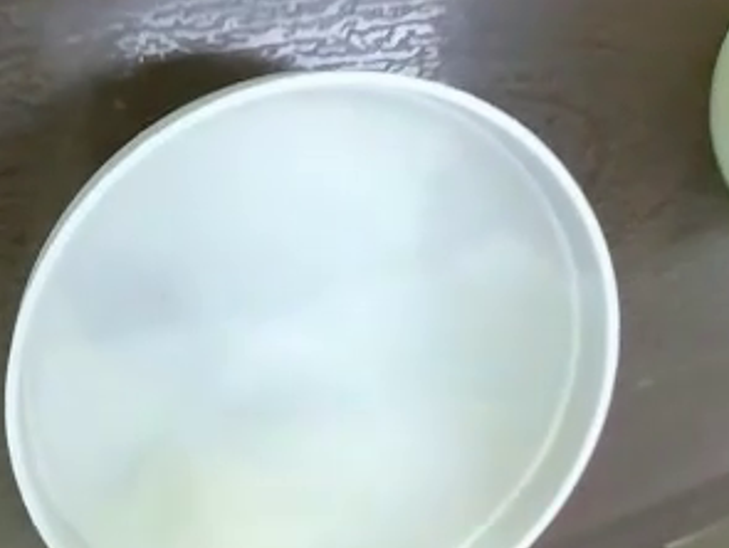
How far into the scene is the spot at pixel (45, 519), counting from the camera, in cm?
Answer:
about 14 cm
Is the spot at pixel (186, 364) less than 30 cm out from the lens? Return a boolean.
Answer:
true
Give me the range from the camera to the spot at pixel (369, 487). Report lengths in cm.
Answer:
about 20 cm
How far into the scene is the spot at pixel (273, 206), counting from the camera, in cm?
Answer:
about 19 cm
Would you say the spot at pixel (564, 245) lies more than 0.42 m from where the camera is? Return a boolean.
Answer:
false
